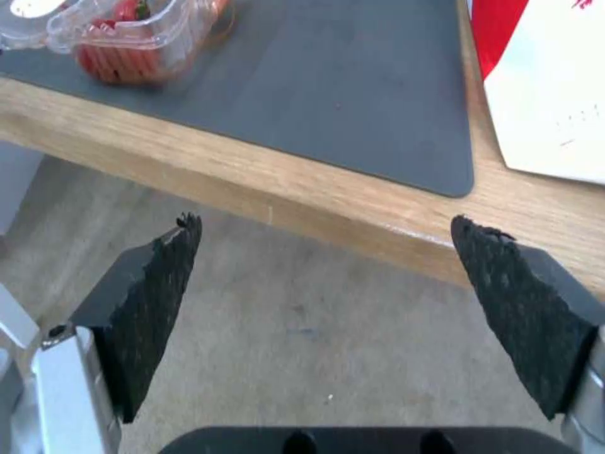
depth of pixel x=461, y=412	87.1 centimetres.
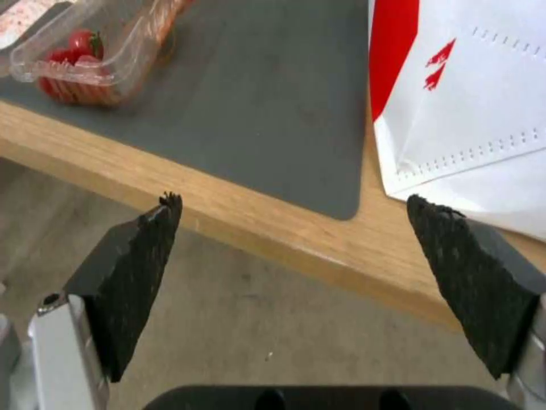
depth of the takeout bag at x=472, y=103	16.0 centimetres.
